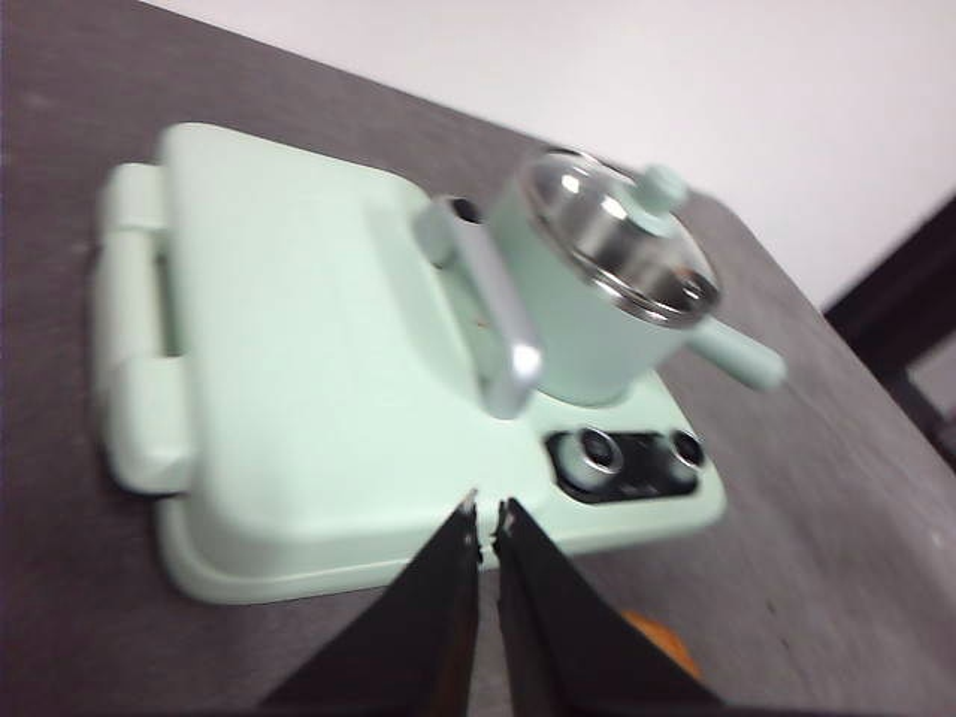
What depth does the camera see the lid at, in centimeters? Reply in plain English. That's 41.4cm.
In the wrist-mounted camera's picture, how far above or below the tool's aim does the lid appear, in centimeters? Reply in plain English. Move 0.3cm up.
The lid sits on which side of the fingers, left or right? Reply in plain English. The lid? right.
